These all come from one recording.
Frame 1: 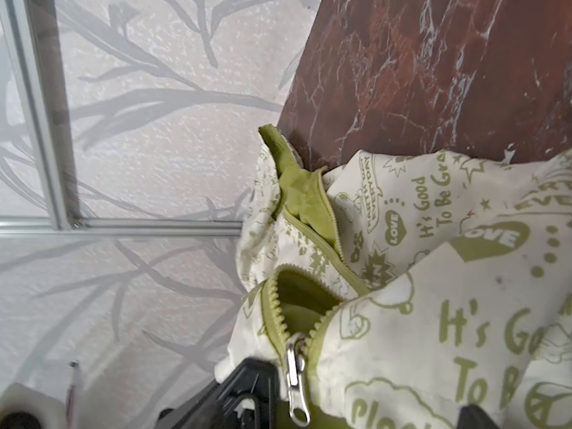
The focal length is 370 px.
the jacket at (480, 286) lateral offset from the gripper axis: 58 mm to the right
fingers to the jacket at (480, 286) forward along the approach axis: 54 mm
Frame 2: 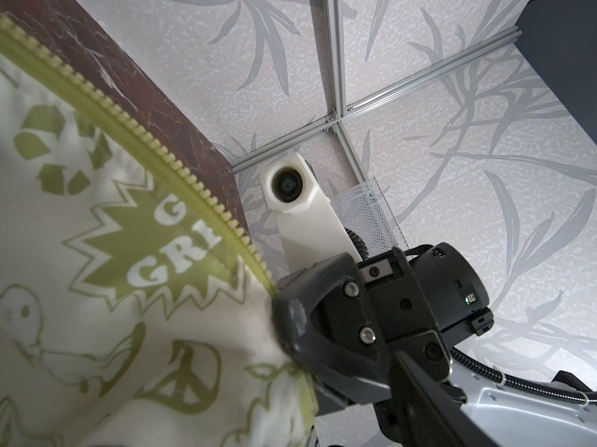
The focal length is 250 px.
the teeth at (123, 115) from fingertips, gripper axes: 48 mm to the left, 81 mm up, 16 mm forward
